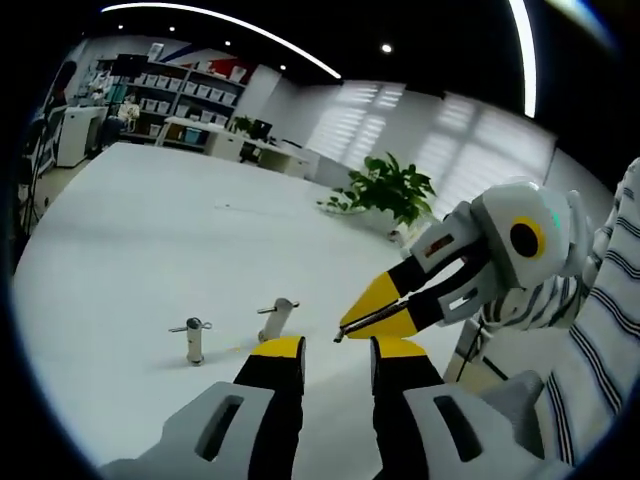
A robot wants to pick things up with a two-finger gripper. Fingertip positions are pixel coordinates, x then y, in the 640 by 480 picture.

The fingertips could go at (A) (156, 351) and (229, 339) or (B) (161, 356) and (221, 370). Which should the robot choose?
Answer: A

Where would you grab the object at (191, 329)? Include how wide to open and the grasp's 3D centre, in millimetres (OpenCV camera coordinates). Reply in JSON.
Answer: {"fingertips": [[182, 318], [207, 370]], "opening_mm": 59, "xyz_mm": [-126, 87, 143]}

